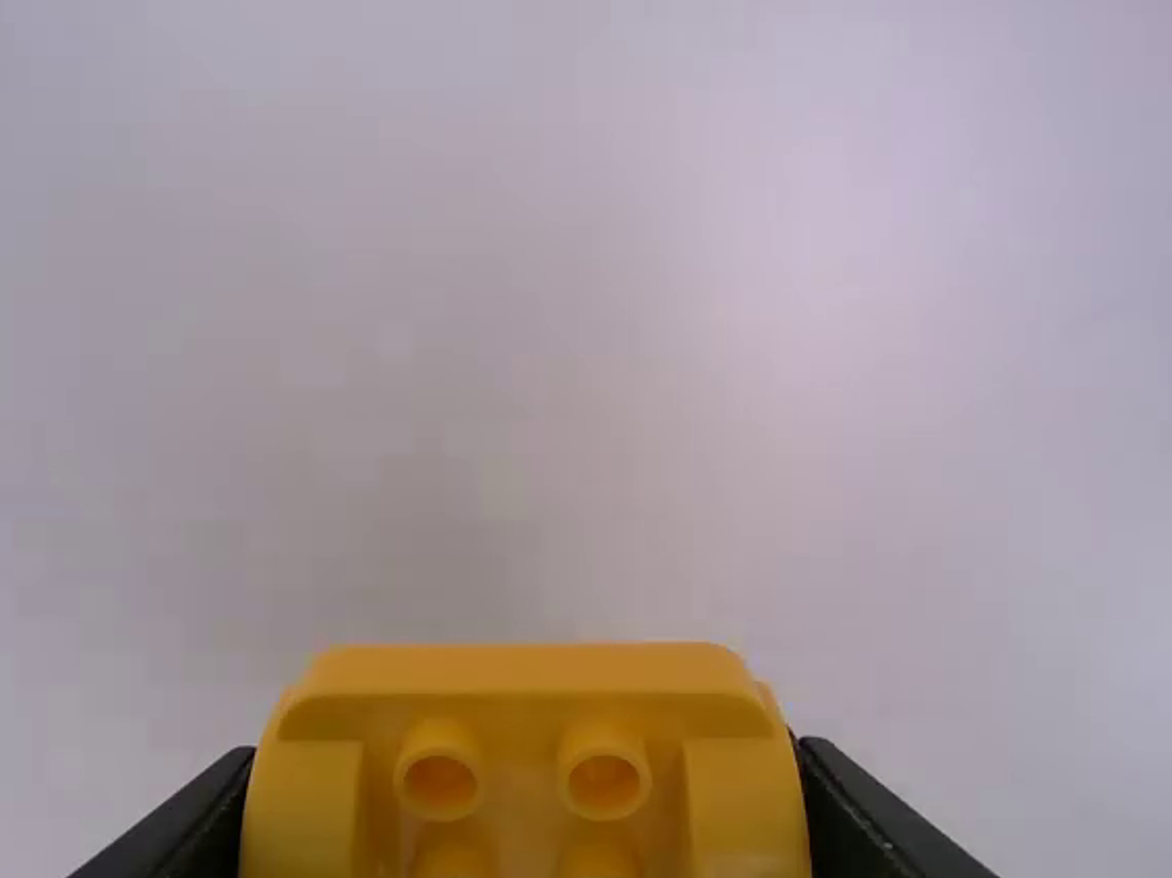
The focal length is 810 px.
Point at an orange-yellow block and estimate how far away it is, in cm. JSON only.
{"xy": [481, 812], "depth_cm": 7.3}
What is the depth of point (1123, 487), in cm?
19.8
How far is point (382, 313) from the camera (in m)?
0.21
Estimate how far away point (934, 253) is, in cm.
18.7
